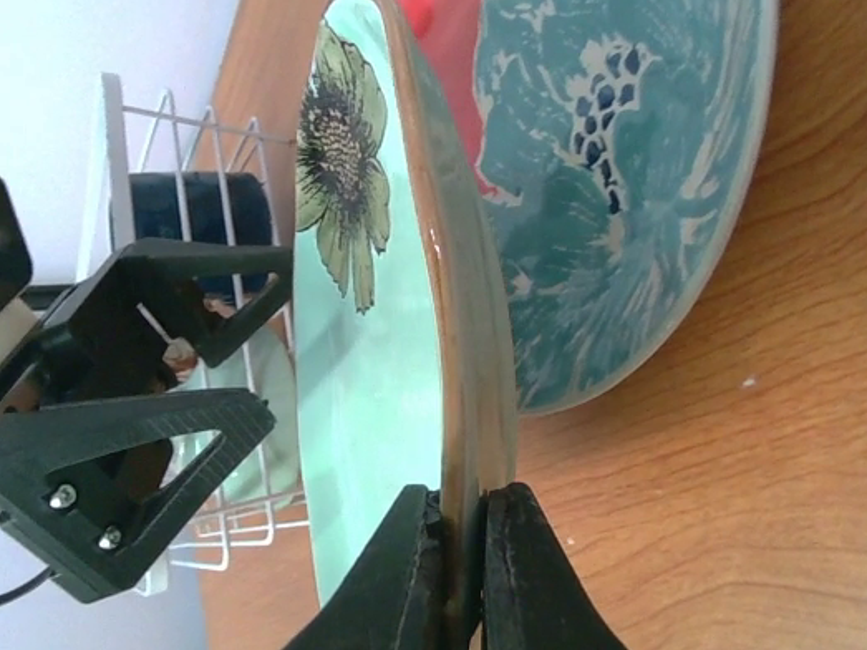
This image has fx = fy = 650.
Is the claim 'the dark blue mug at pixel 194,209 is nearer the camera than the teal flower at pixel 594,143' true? no
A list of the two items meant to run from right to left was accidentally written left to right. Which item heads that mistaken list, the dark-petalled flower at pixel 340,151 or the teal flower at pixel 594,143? the dark-petalled flower
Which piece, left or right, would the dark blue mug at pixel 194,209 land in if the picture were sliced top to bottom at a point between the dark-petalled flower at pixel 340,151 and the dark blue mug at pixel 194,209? left
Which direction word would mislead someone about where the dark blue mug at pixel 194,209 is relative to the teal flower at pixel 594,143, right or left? right
